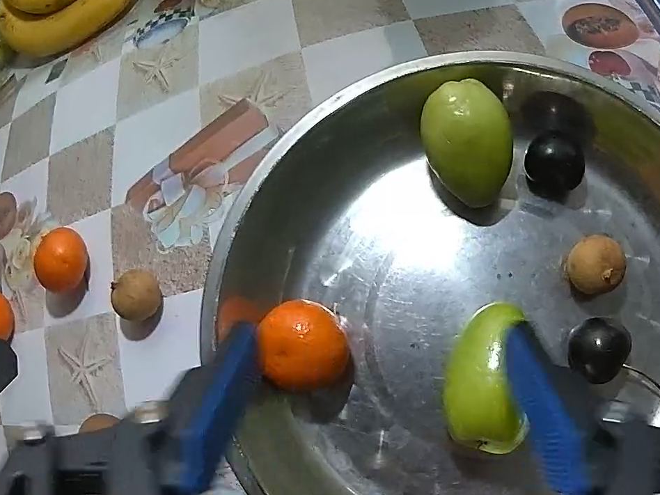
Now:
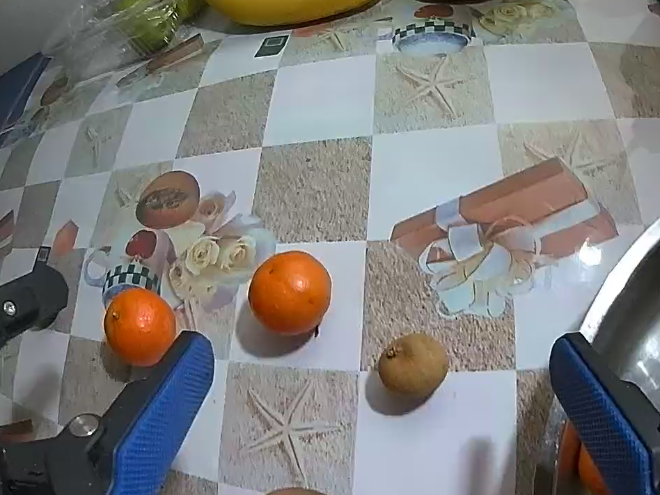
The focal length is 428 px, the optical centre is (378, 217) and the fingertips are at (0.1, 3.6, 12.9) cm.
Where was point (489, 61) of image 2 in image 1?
[200, 34]
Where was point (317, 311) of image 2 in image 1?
[75, 269]
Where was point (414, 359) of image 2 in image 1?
[123, 287]
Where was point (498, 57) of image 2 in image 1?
[208, 28]
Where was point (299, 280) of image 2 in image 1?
[59, 248]
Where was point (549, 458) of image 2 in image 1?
[209, 349]
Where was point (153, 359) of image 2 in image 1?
out of view
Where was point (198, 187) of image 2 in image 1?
[15, 201]
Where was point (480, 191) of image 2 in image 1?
[184, 145]
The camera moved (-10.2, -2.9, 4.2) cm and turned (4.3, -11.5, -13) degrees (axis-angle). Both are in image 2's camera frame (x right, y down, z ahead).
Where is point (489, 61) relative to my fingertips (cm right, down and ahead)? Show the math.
Same point in image 1: (200, 34)
Lens distortion: too large to triangulate
Depth ≈ 23.4 cm
Right of the camera ≈ 6.5 cm
Down from the camera ≈ -9.2 cm
Offset = (right, down, depth) − fingertips = (6.5, -9.2, 23.4) − (0.1, 3.6, 12.9) = (6.4, -12.8, 10.5) cm
Between the fingers? no
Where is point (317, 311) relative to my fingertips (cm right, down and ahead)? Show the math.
Same point in image 1: (75, 269)
Lens distortion: too large to triangulate
Depth ≈ 17.2 cm
Right of the camera = (x − centre x) × depth ÷ focal length = (317 − 378) × 17.2 ÷ 428 = -2.5 cm
Down from the camera = (y − centre y) × depth ÷ focal length = (311 − 217) × 17.2 ÷ 428 = 3.8 cm
Offset = (right, down, depth) − fingertips = (-2.5, 3.8, 17.2) − (0.1, 3.6, 12.9) = (-2.6, 0.2, 4.3) cm
Between the fingers? no
